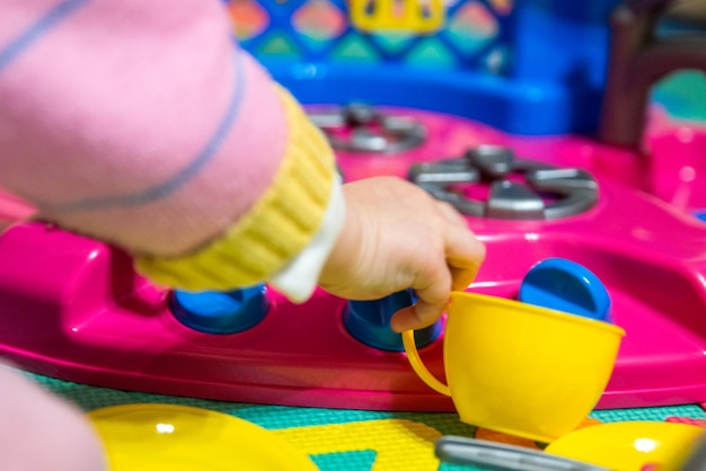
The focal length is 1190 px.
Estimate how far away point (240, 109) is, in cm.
38.0
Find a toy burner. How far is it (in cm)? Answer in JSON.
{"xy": [504, 188], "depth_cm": 59.4}
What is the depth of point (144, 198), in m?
0.374
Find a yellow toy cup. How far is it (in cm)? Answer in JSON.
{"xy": [520, 364], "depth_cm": 44.0}
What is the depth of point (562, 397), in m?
0.443
